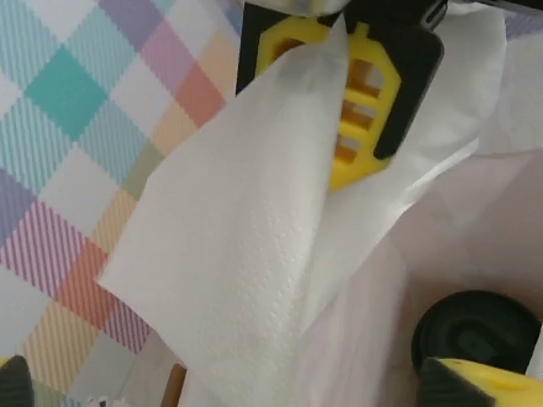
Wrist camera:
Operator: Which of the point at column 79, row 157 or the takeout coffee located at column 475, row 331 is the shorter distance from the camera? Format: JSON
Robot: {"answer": "takeout coffee located at column 475, row 331"}
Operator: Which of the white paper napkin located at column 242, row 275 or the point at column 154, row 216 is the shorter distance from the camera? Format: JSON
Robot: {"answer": "white paper napkin located at column 242, row 275"}
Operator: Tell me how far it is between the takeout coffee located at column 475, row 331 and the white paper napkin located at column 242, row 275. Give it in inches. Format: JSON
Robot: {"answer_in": 11.2}
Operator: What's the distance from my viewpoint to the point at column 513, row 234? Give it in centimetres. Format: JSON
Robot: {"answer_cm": 30.8}
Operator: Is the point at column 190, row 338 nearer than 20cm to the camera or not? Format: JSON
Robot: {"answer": true}
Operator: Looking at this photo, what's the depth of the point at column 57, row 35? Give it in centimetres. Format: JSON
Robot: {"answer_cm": 58.1}
